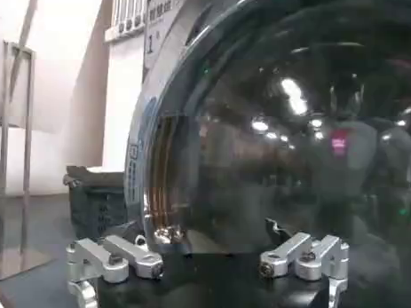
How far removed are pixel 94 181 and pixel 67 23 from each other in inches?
33.63

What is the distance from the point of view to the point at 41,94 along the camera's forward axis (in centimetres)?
145.2

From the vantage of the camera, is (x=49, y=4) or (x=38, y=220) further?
(x=38, y=220)

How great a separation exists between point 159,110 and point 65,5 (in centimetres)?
138.4

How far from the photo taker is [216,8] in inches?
14.66

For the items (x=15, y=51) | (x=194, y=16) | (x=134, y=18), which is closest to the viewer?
(x=194, y=16)

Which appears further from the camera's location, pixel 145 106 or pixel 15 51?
pixel 15 51

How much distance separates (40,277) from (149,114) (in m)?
1.201

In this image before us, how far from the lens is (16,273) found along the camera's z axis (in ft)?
4.006

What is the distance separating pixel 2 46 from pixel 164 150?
1245 millimetres

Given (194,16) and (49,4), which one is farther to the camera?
(49,4)

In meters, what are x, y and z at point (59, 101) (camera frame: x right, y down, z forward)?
(-0.814, -0.290, 1.554)

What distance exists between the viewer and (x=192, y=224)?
1.487 ft

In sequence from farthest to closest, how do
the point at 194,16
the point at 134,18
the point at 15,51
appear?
the point at 134,18 → the point at 15,51 → the point at 194,16

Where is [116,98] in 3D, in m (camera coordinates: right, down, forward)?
(-0.636, -0.394, 2.011)

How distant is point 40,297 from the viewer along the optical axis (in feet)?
3.521

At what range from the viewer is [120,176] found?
1784 mm

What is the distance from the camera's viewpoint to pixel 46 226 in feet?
6.243

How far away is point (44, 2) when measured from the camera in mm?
1313

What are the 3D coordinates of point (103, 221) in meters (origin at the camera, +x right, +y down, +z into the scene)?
(-0.588, 0.387, 1.625)

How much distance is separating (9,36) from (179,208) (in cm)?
129.3

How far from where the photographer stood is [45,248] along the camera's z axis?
1526mm

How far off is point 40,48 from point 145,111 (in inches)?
50.33
